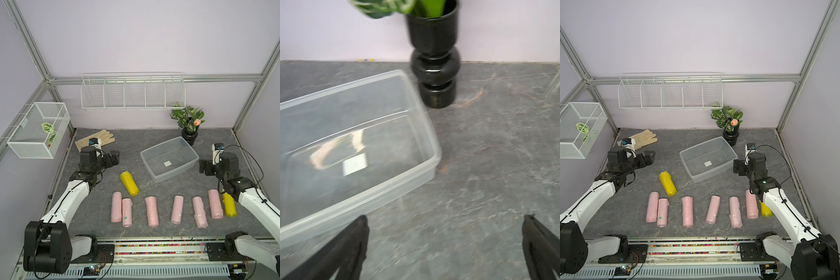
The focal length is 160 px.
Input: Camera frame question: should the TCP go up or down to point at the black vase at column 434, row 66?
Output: Up.
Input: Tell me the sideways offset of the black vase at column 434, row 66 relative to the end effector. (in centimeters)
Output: Left: 1.9 cm.
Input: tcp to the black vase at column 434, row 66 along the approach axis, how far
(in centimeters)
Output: About 24.7 cm.
